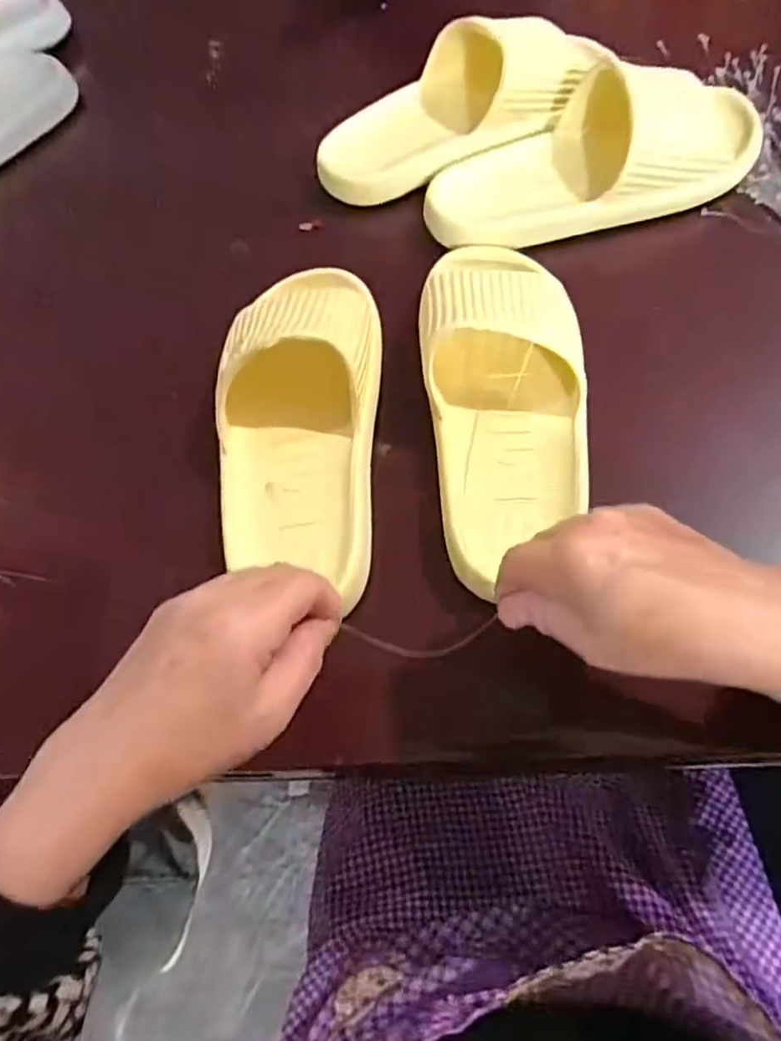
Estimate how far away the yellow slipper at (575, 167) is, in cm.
49.3
